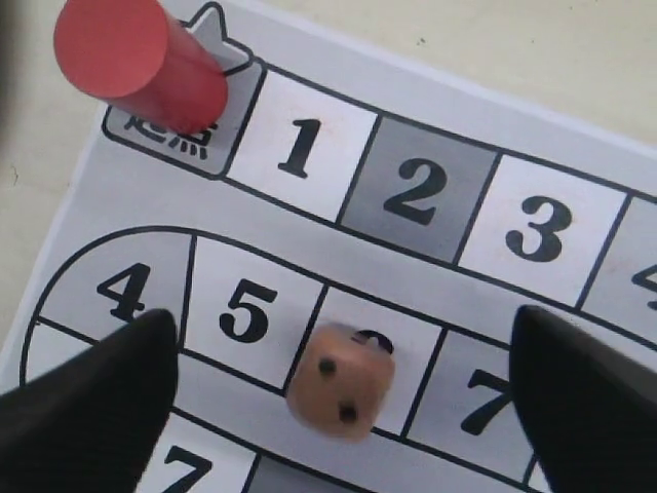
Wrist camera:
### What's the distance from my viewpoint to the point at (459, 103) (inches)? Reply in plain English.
Seen from the camera, the point at (459, 103) lies at a depth of 7.4 in.

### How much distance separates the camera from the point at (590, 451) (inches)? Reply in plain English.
From where the picture was taken, the point at (590, 451) is about 3.4 in away.

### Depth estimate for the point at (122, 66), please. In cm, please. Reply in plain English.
The camera is separated from the point at (122, 66) by 14.3 cm.

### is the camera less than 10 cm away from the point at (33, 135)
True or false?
false

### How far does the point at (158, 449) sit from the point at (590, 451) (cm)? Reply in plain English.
Straight-line distance, the point at (590, 451) to the point at (158, 449): 16.2 cm.

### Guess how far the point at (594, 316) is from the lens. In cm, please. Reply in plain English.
The point at (594, 316) has a depth from the camera of 18.2 cm.

